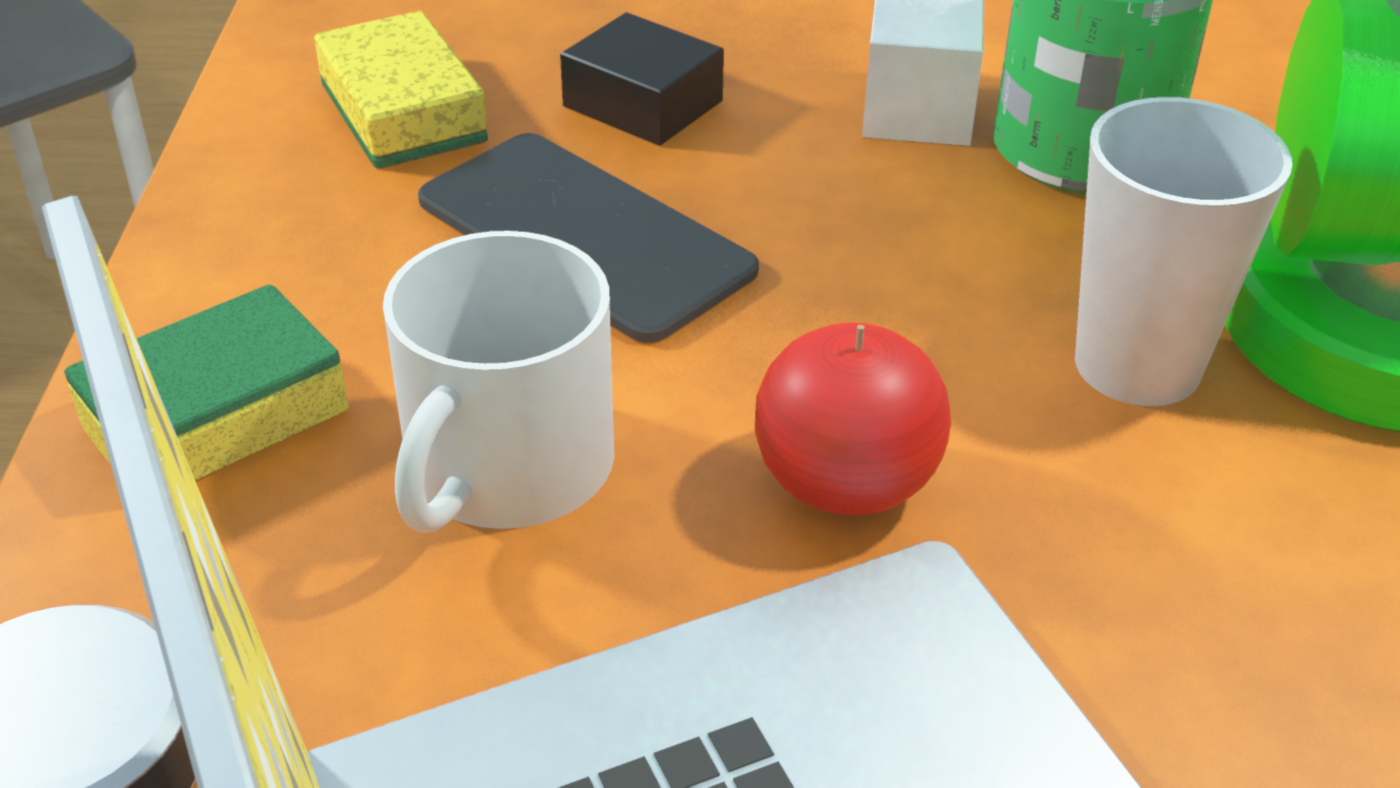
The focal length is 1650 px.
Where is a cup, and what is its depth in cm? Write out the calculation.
Location: (1169, 244)
Endpoints: (1090, 384), (1211, 103)
Span in pixels = sqrt((1211 - 1090)^2 + (384 - 103)^2) = 306 px
Physical span: about 12.1 cm
Depth = focal length * physical span / span in pixels = 1650 * 12.1 / 306 = 65.2 cm
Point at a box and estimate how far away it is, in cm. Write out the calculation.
Location: (642, 77)
Endpoints: (566, 49), (714, 105)
Span in pixels = sqrt((714 - 566)^2 + (105 - 49)^2) = 158 px
Physical span: about 7.9 cm
Depth = focal length * physical span / span in pixels = 1650 * 7.9 / 158 = 82.5 cm
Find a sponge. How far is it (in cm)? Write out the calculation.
Location: (401, 89)
Endpoints: (335, 104), (468, 71)
Span in pixels = sqrt((468 - 335)^2 + (104 - 71)^2) = 137 px
Physical span: about 6.9 cm
Depth = focal length * physical span / span in pixels = 1650 * 6.9 / 137 = 83.1 cm
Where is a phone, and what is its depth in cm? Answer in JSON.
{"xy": [602, 221], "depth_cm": 75.1}
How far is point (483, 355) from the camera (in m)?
0.659
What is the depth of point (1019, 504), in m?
0.628
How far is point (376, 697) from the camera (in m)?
0.555
